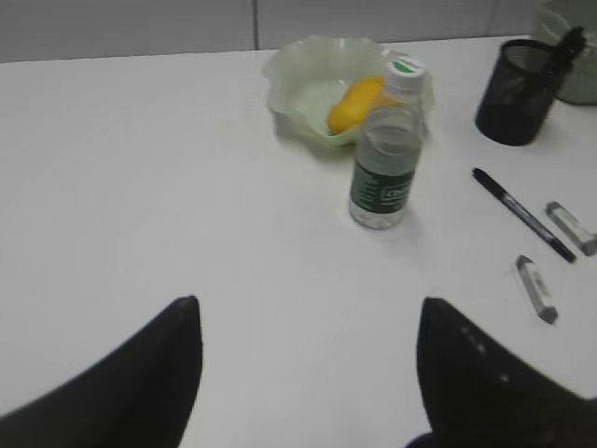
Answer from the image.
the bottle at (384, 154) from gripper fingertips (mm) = 297
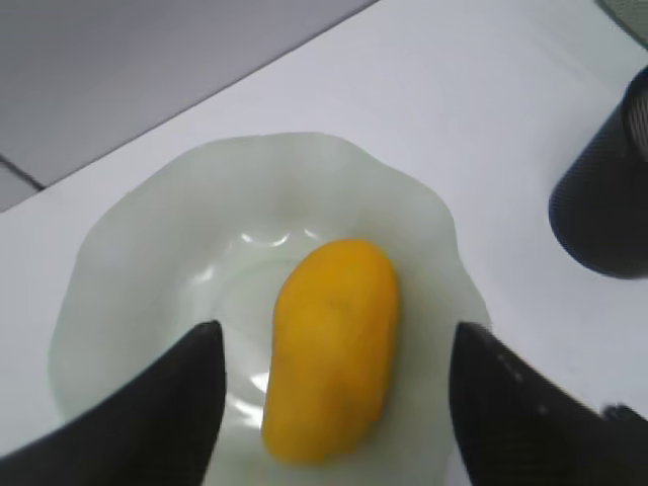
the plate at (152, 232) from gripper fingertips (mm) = 192
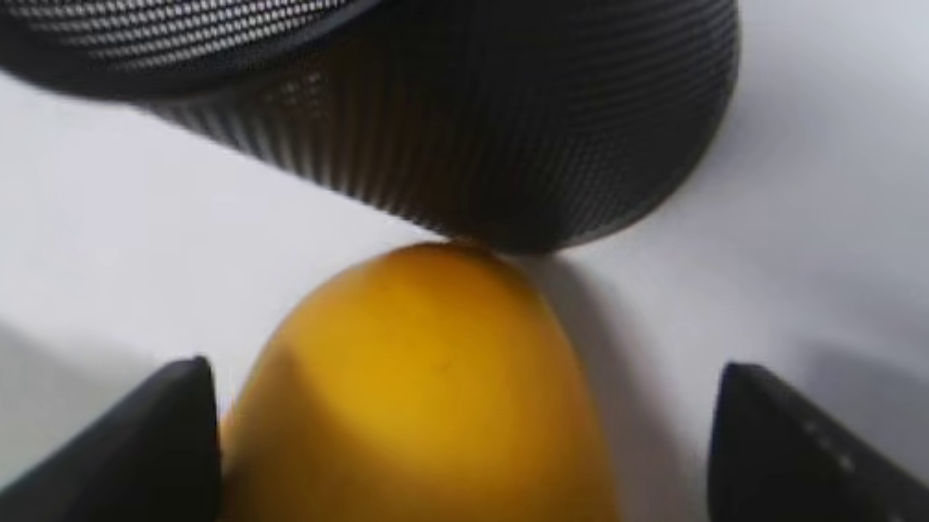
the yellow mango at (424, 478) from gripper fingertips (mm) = 15
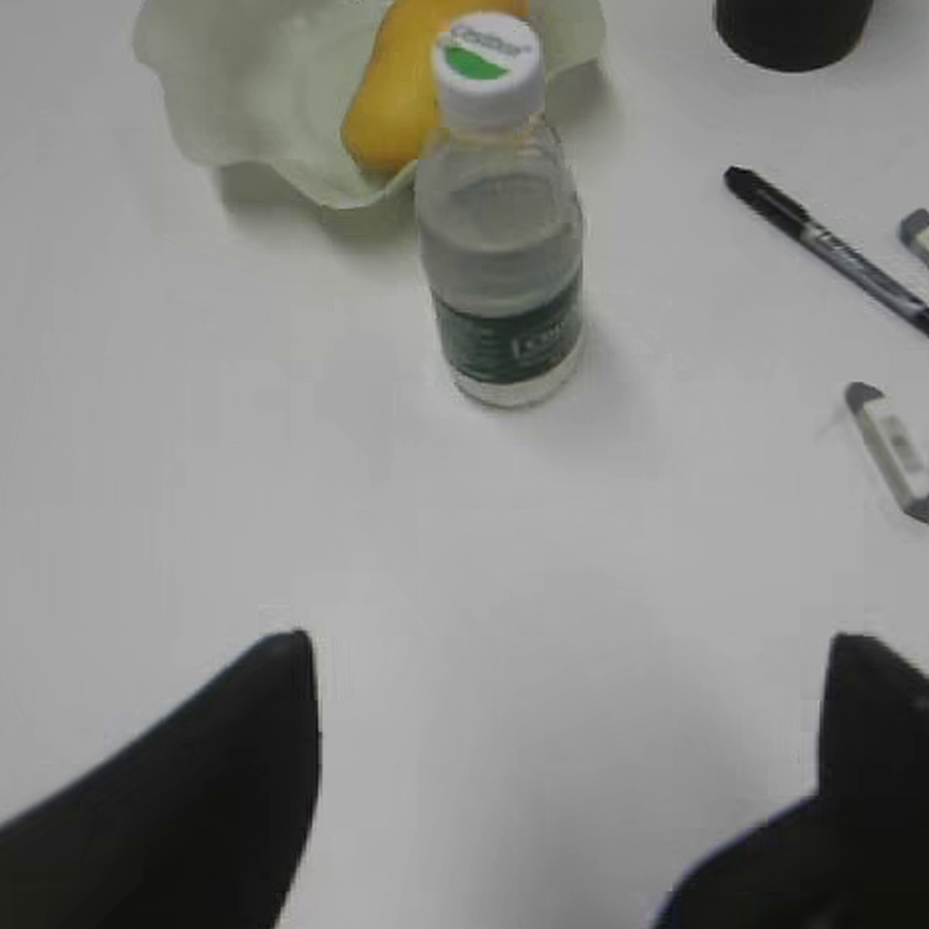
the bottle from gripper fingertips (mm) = 221
